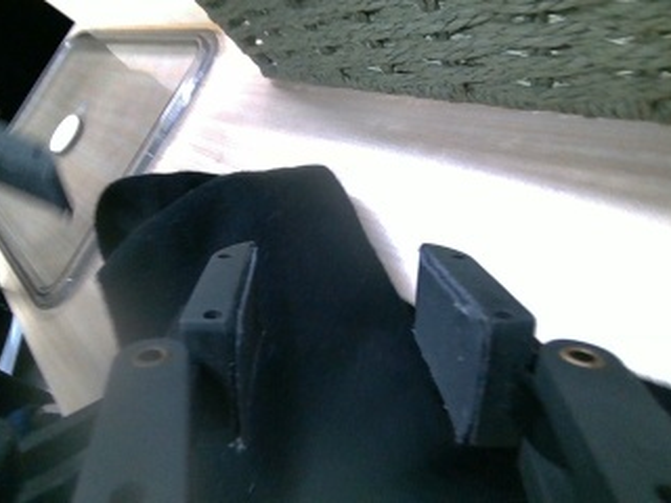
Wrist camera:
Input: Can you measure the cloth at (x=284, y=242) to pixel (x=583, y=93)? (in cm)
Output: About 9.3 cm.
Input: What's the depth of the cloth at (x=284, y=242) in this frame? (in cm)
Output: About 14.5 cm.
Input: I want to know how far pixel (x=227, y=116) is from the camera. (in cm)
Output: About 23.9 cm.
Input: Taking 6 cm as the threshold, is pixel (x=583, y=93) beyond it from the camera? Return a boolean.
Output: True
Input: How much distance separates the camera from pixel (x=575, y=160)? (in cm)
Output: About 13.2 cm.
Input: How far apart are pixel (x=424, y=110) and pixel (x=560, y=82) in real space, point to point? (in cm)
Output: About 5.0 cm.
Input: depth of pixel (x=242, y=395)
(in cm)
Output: About 7.1 cm.
